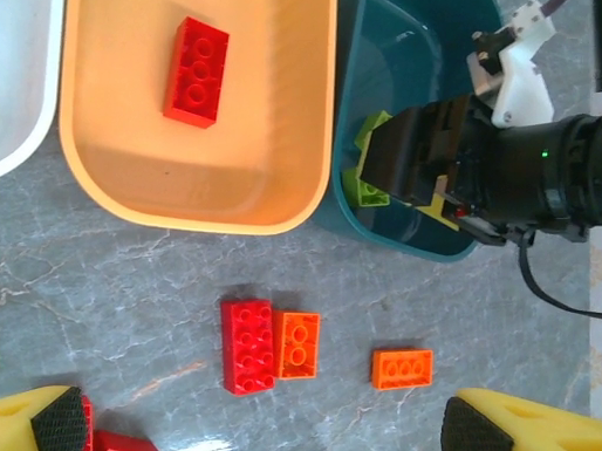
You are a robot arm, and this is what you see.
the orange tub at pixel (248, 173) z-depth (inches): 13.5
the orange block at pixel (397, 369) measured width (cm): 3.2
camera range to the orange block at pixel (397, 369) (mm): 400
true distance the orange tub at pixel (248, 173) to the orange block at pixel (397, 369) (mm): 215
